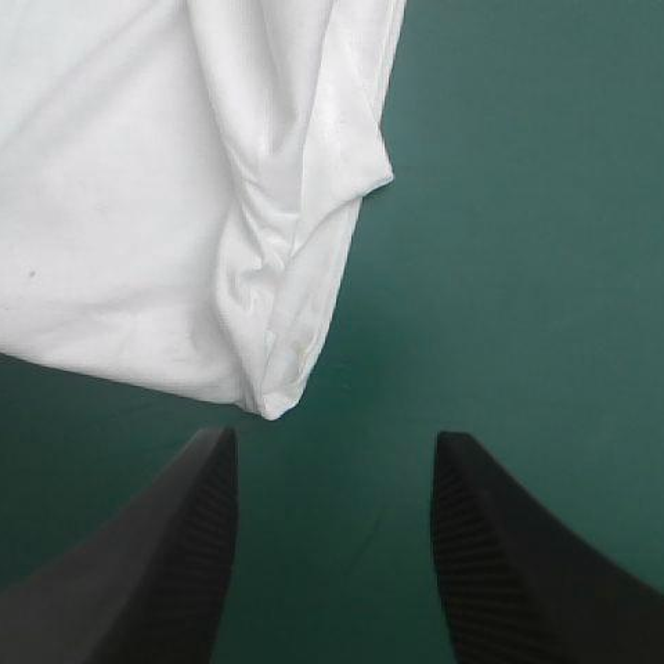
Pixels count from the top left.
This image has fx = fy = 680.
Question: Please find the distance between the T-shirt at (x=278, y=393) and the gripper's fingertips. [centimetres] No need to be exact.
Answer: 15 centimetres

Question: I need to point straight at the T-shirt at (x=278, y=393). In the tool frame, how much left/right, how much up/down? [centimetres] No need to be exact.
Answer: left by 2 centimetres, then down by 6 centimetres

